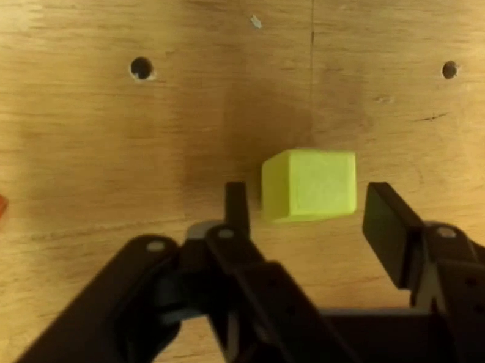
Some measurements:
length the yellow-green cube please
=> 0.043 m.
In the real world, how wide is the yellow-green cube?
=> 0.031 m.
